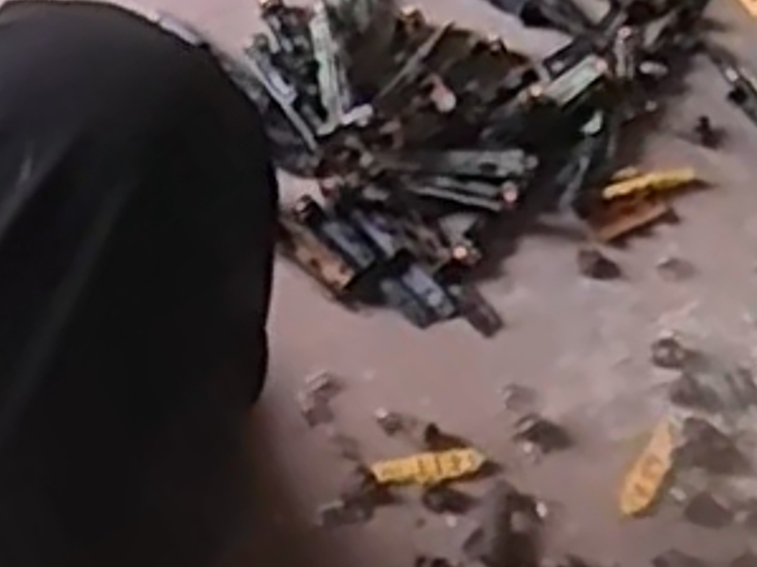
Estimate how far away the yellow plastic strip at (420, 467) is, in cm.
87.8
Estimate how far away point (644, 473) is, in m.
0.876
